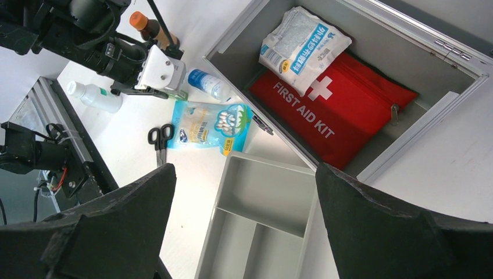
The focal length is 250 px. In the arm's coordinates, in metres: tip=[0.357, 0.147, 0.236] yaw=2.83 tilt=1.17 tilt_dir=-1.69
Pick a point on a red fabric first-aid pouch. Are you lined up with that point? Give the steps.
Red fabric first-aid pouch: at (337, 102)
Where the gripper would land if lowered vertically: (315, 185)
Offset right in the image ~ 0.042 m
Offset up in the image ~ 0.104 m
Image right, in the arm's axes = (cos(yaw), sin(yaw)) = (cos(2.83), sin(2.83)) = (-0.952, 0.307)
Image up, in the arm's axes = (-sin(yaw), cos(yaw)) = (-0.307, -0.952)
Move = offset right * image right + offset up * image up = 0.042 * (-0.952, 0.307) + 0.104 * (-0.307, -0.952) = (-0.072, -0.086) m
Goal = tip + move = (0.357, 0.147) + (-0.072, -0.086) = (0.285, 0.061) m
Distance to move = sqrt((-0.072)**2 + (-0.086)**2) = 0.112 m
Lined up (within 0.02 m)? 0.112 >= 0.02, so no
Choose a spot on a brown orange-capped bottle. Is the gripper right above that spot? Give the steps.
Brown orange-capped bottle: at (152, 29)
Where the gripper would land if lowered vertically: (315, 185)
Offset right in the image ~ -0.262 m
Offset up in the image ~ 0.288 m
Image right, in the arm's axes = (cos(yaw), sin(yaw)) = (cos(2.83), sin(2.83)) = (-0.952, 0.307)
Image up, in the arm's axes = (-sin(yaw), cos(yaw)) = (-0.307, -0.952)
Move = offset right * image right + offset up * image up = -0.262 * (-0.952, 0.307) + 0.288 * (-0.307, -0.952) = (0.161, -0.355) m
Goal = tip + move = (0.357, 0.147) + (0.161, -0.355) = (0.518, -0.208) m
Distance to move = sqrt(0.161**2 + (-0.355)**2) = 0.390 m
Lined up (within 0.02 m)? 0.390 >= 0.02, so no
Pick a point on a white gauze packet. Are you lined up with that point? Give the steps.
White gauze packet: at (303, 43)
Where the gripper would land if lowered vertically: (315, 185)
Offset right in the image ~ 0.008 m (measured in the arm's xy plane; from this camera angle, the point appears left of the landing spot)
Offset up in the image ~ 0.187 m
Image right, in the arm's axes = (cos(yaw), sin(yaw)) = (cos(2.83), sin(2.83)) = (-0.952, 0.307)
Image up, in the arm's axes = (-sin(yaw), cos(yaw)) = (-0.307, -0.952)
Move = offset right * image right + offset up * image up = 0.008 * (-0.952, 0.307) + 0.187 * (-0.307, -0.952) = (-0.065, -0.176) m
Goal = tip + move = (0.357, 0.147) + (-0.065, -0.176) = (0.292, -0.029) m
Distance to move = sqrt((-0.065)**2 + (-0.176)**2) = 0.188 m
Lined up (within 0.02 m)? 0.188 >= 0.02, so no
